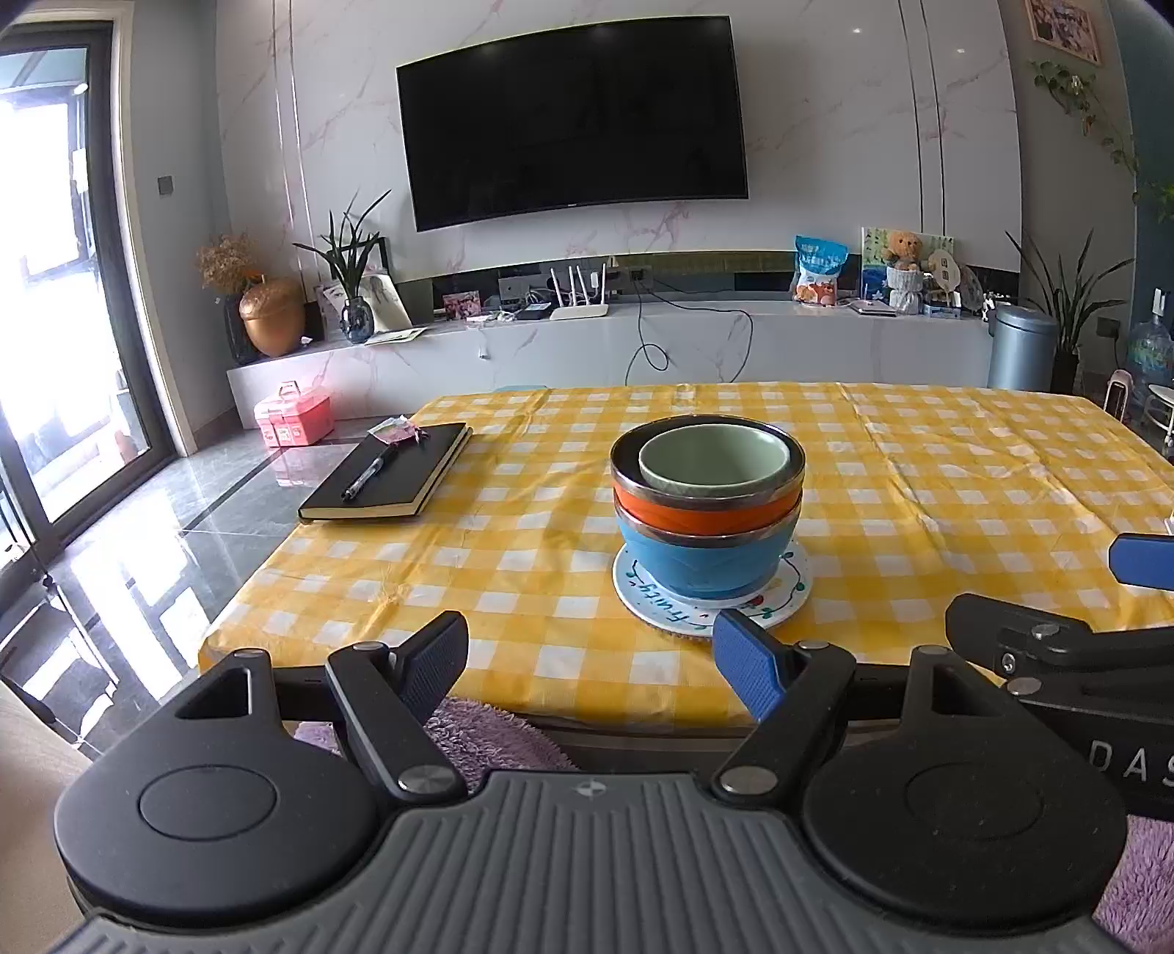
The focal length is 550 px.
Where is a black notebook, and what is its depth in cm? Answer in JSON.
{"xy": [401, 488], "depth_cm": 52.6}
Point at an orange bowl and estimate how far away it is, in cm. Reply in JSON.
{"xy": [666, 518], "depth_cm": 32.1}
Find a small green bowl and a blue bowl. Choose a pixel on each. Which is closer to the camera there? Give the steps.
Small green bowl: pixel (698, 459), depth ≈ 37.8 cm
Blue bowl: pixel (731, 571), depth ≈ 32.7 cm
Comparison: 32.7 < 37.8
Closer: blue bowl
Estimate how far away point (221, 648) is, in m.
0.368
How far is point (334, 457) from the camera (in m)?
1.711
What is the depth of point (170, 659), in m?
0.960
